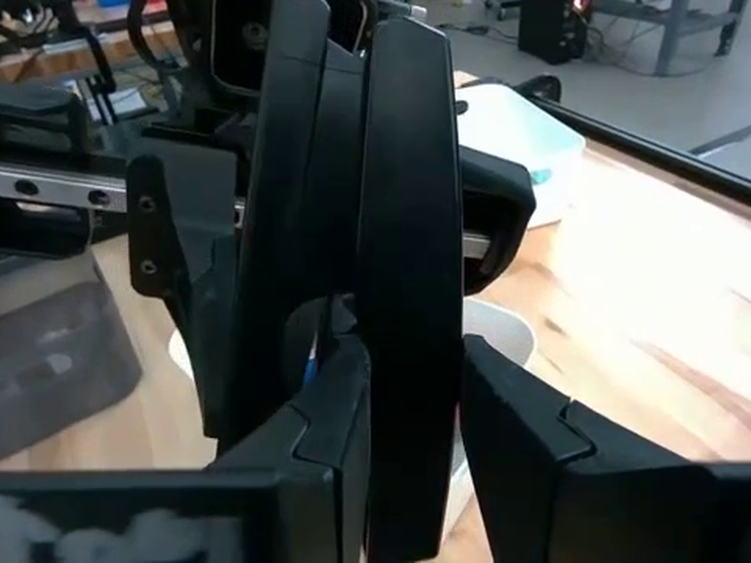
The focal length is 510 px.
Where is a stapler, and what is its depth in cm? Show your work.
Location: (385, 235)
Endpoints: (357, 290), (463, 290)
Apparent size = 463 − 357 = 106 px
True size ≈ 2.1 cm
Depth = focal length × true size ÷ apparent size = 510 × 2.1 ÷ 106 = 10.1 cm
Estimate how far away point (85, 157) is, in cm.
15.6
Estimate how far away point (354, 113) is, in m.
0.106
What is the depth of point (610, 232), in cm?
49.2
